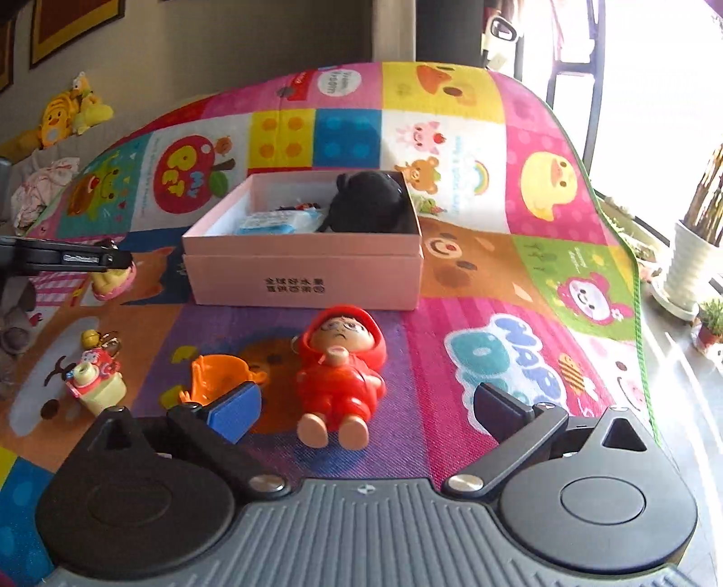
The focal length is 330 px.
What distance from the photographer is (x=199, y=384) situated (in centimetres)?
18.8

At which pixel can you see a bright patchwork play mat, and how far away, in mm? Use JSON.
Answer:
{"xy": [452, 316], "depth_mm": 276}

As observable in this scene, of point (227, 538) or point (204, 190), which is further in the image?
point (204, 190)

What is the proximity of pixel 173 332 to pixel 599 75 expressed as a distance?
114.21 inches

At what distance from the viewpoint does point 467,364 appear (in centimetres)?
23.1

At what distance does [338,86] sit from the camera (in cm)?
45.6

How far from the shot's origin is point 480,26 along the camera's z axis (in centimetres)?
74.8

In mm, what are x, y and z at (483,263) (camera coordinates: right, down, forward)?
(134, -47, 369)

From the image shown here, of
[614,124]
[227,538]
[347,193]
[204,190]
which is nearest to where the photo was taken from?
[227,538]

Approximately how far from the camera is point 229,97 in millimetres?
462

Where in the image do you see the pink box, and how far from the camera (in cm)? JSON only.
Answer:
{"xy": [303, 276], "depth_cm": 26.3}

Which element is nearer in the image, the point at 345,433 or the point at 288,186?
the point at 345,433

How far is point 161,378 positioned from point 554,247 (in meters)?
0.52

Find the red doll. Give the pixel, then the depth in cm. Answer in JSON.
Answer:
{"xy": [339, 375], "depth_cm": 16.4}

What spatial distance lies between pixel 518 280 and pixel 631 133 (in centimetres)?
237.4

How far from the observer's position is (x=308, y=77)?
1.536 feet

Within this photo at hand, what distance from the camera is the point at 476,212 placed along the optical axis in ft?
1.59

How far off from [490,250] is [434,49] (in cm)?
78.4

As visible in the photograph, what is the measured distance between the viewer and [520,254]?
1.450 feet

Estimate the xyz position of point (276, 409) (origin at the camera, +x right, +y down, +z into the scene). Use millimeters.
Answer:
(-56, 67, 200)
